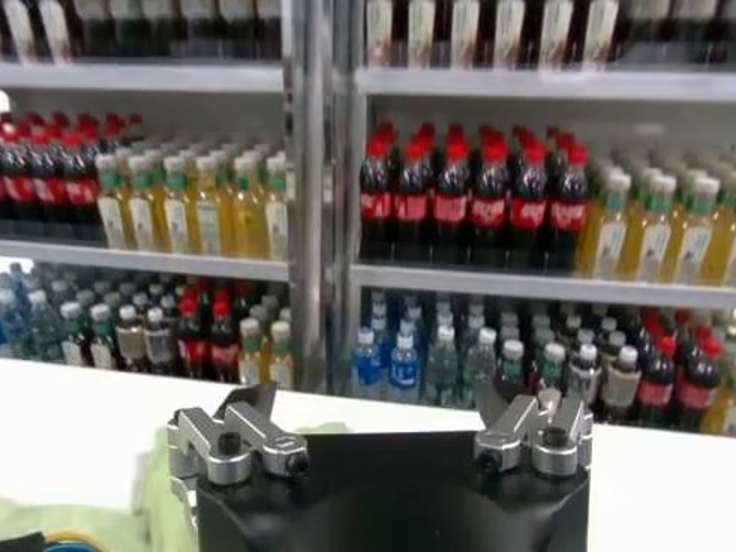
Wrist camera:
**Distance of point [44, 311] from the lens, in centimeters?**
It's about 112 cm away.

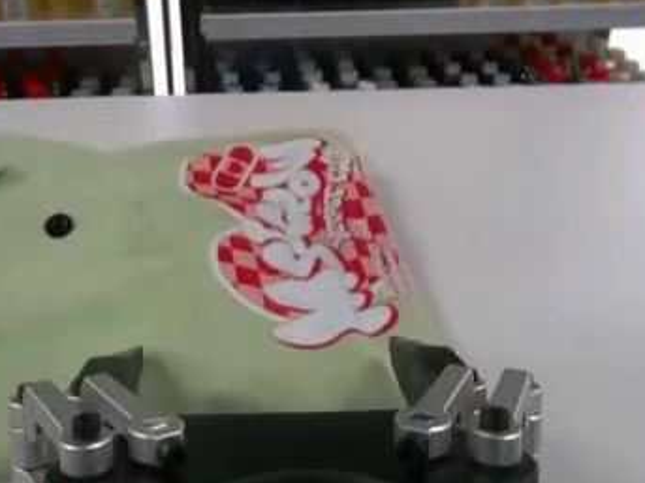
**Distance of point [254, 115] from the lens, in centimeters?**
It's about 47 cm away.

